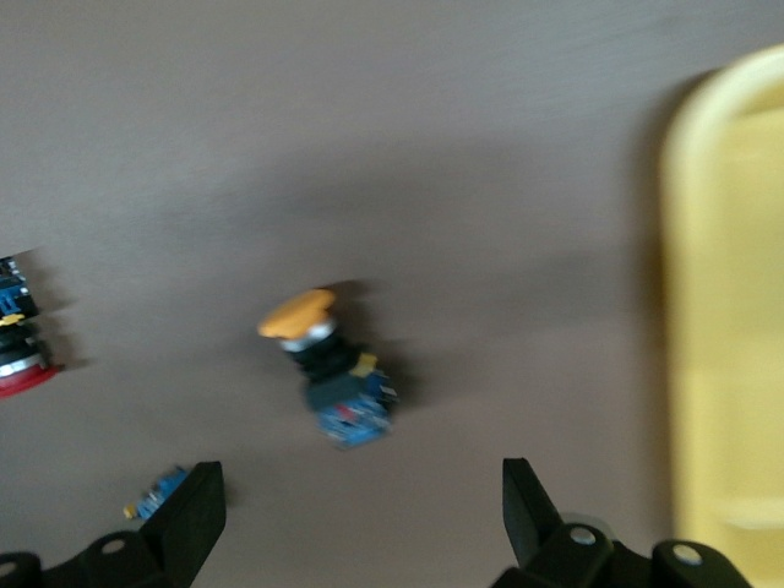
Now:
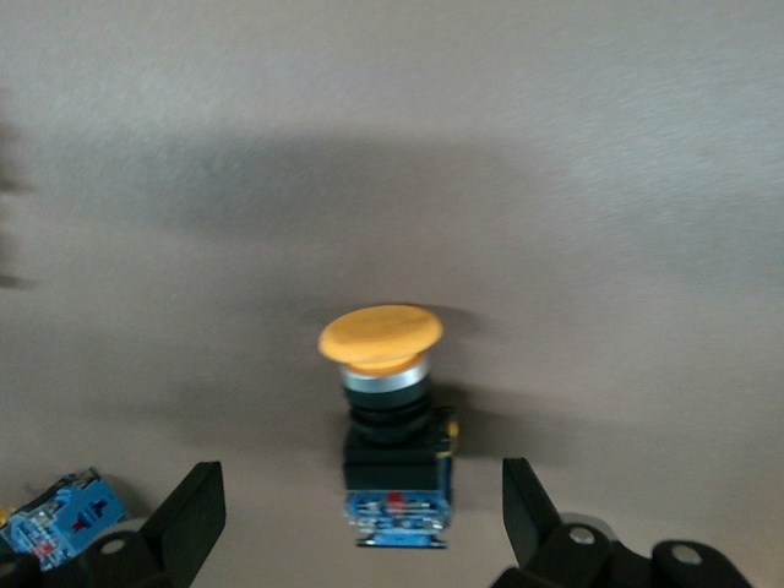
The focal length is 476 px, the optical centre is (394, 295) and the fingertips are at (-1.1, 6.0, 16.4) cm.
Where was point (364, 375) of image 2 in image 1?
[293, 340]
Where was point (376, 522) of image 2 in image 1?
[344, 431]
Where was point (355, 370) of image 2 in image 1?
[287, 338]
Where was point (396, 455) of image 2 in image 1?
[334, 383]
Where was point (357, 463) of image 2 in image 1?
[313, 397]
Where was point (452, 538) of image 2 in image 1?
[397, 428]
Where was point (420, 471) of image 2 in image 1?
[351, 388]
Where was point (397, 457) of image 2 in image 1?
[335, 384]
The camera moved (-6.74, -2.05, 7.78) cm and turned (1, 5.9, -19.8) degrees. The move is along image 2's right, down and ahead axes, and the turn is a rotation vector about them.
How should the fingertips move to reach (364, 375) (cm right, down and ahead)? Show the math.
Match in image 1: (293, 340)
Lens distortion: small
Corrected for the turn = (293, 340) rotated by (-1, -5.9, 19.8) degrees = (230, 303)
Parallax in x = 230 - 364 = -134 px
Pixels from centre = 230 - 394 = -164 px
Depth = (focal length × move right - pixels from centre × move ahead) / parallax = (476 × (-6.74) - (-164) × 7.78) / (-134) = (-3208.24 - (-1275.92)) / (-134) = -1932.32 / (-134) = 14.4 cm
Right of the camera = (x - centre x) × depth / focal length = (364 - 394) × 14.4 / 476 = -0.9 cm
Down from the camera = (y - centre y) × depth / focal length = (375 - 295) × 14.4 / 476 = 2.4 cm
Offset = (right, down, depth) - fingertips = (-0.9, 2.4, 14.4) - (-1.1, 6.0, 16.4) = (0.2, -3.6, -2.0) cm
Is that point where the fingertips would close? no
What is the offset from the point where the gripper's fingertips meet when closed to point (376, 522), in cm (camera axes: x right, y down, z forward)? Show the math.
Match in image 1: (344, 431)
Lens distortion: small
Corrected for the turn = (344, 431) rotated by (-1, -5.9, 19.8) degrees = (248, 409)
Parallax in x = 248 - 376 = -128 px
Pixels from centre = 248 - 394 = -146 px
Depth = (focal length × move right - pixels from centre × move ahead) / parallax = (476 × (-6.74) - (-146) × 7.78) / (-128) = (-3208.24 - (-1135.88)) / (-128) = -2072.36 / (-128) = 16.2 cm
Right of the camera = (x - centre x) × depth / focal length = (376 - 394) × 16.2 / 476 = -0.6 cm
Down from the camera = (y - centre y) × depth / focal length = (522 - 295) × 16.2 / 476 = 7.7 cm
Offset = (right, down, depth) - fingertips = (-0.6, 7.7, 16.2) - (-1.1, 6.0, 16.4) = (0.5, 1.7, -0.2) cm
Is that point where the fingertips would close? maybe
